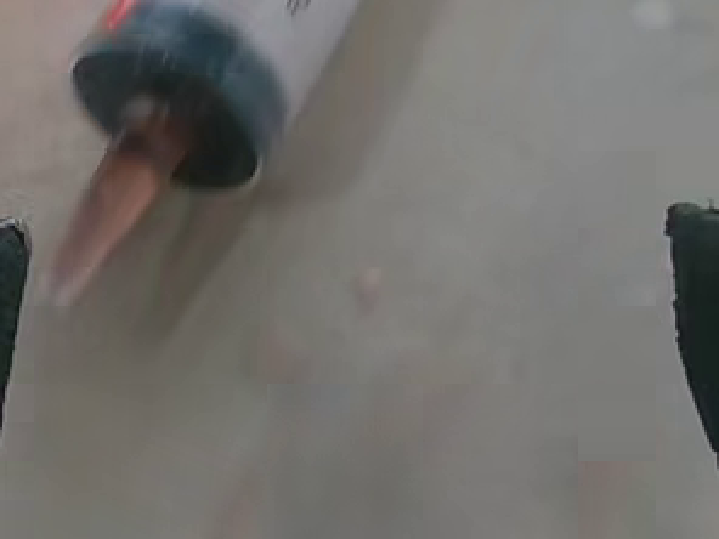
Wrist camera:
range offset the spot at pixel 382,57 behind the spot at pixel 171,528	4.8 cm
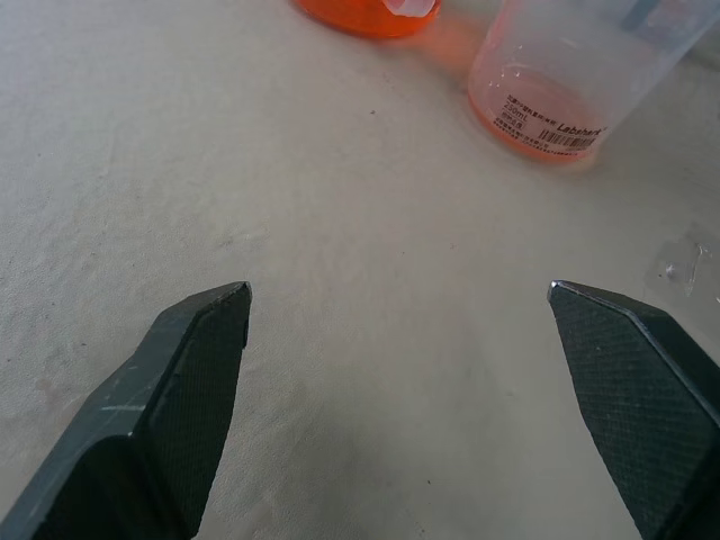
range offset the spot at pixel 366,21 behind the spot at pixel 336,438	10.0 cm
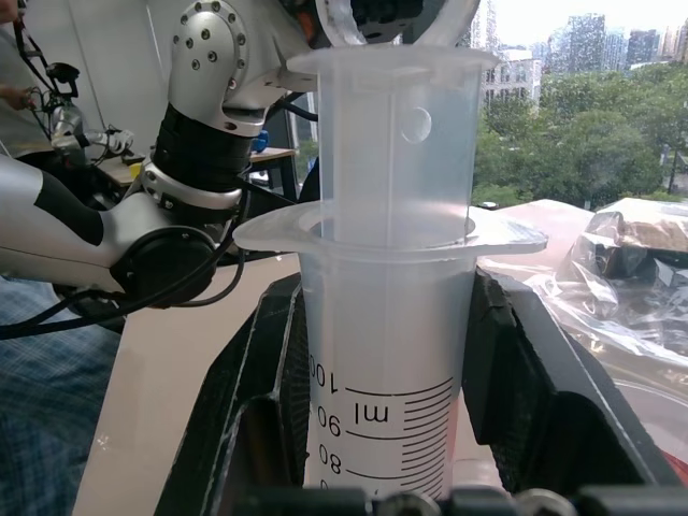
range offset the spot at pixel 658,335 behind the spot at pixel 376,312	23.2 cm
